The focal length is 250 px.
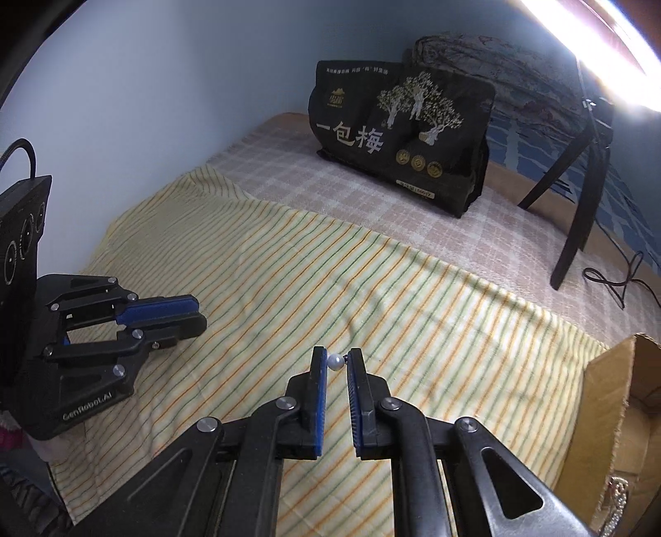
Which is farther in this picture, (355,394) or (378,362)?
(378,362)

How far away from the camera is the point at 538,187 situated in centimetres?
21.5

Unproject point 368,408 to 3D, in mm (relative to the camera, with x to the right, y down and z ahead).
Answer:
(12, 40, 76)

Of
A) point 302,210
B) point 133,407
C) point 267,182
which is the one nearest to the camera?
point 133,407

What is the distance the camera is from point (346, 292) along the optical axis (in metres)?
0.195

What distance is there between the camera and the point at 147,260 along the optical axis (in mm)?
237

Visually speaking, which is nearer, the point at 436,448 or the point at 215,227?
the point at 436,448

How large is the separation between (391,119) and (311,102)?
130mm

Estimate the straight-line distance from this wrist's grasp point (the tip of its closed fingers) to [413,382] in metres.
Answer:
0.060

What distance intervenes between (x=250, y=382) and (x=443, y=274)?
6.65 inches

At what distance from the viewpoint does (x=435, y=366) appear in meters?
0.154

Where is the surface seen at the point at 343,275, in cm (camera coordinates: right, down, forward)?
(0.8, -0.9, 20.3)

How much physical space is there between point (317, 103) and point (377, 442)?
0.364 metres

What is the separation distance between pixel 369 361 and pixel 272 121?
0.504 meters

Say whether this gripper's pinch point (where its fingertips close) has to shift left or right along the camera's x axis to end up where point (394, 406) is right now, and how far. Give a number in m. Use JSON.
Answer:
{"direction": "right", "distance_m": 0.019}

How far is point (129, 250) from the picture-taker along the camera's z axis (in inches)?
9.98

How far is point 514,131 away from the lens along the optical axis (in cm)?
48.3

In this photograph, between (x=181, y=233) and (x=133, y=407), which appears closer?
(x=133, y=407)

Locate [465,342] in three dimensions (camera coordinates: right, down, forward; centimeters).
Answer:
(9.4, 3.9, 16.0)

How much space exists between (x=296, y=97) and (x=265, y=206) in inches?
15.70

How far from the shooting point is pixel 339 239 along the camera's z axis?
0.228 metres

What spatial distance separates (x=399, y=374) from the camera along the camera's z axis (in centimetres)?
15.4

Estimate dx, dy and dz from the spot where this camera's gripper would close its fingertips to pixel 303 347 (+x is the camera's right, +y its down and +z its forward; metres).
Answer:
(-0.021, 0.005, 0.043)

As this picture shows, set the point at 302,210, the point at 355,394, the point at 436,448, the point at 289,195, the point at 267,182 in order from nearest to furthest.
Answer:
the point at 436,448 < the point at 355,394 < the point at 302,210 < the point at 289,195 < the point at 267,182

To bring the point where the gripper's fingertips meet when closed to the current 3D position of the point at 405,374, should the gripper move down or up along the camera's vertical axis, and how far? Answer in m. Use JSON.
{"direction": "down", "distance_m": 0.020}

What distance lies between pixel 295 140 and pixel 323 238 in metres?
0.260

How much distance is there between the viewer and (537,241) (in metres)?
0.217
